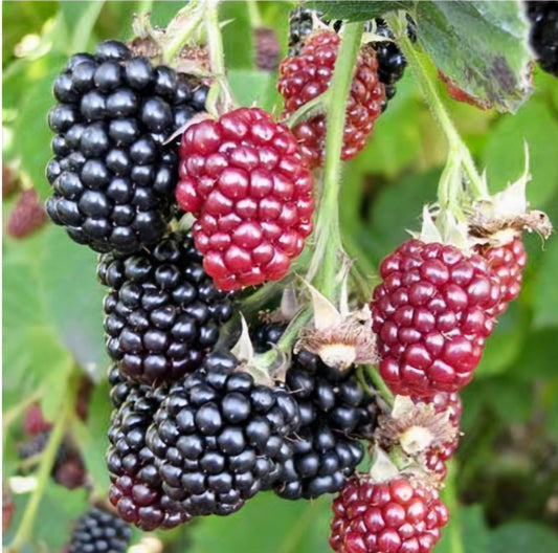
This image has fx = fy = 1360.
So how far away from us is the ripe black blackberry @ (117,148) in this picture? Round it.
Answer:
Estimated at 19 centimeters.
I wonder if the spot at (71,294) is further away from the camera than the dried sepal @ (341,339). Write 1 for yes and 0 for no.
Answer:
1
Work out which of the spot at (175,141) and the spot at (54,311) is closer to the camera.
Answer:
Looks like the spot at (175,141).
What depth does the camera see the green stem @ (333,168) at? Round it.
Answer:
The depth is 21 centimeters.
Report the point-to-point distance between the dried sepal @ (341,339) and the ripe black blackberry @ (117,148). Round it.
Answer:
Just about 4 centimeters.
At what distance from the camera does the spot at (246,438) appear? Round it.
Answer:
The spot at (246,438) sits about 19 centimeters away.
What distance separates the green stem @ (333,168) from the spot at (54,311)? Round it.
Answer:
About 11 centimeters.
